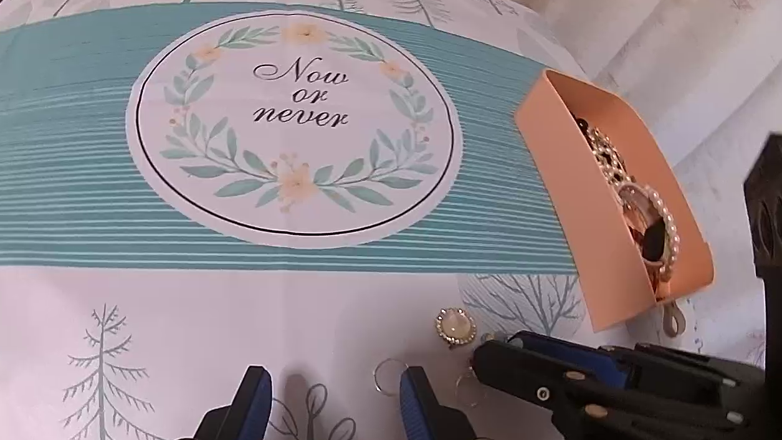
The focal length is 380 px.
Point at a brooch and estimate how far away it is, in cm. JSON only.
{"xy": [454, 325], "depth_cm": 17.0}
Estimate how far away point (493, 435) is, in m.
0.154
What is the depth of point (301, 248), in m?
0.171
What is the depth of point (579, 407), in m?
0.093
